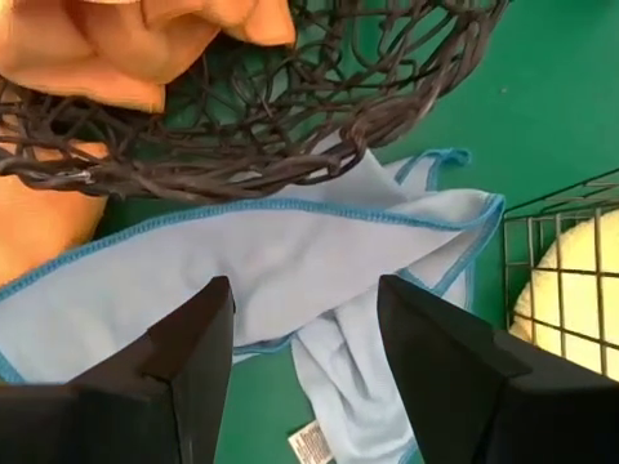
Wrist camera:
OK, so which way does the bowl @ 188,123 need to be slid to line up with the gripper, left or right in this view?
Answer: right
In the image, does the flat blue cloth @ 277,263 appear up or down from the bowl @ 188,123?
Answer: down
In the direction the gripper is pointing, would moving 7 cm take the fingertips beyond the bowl @ 188,123?
Answer: no
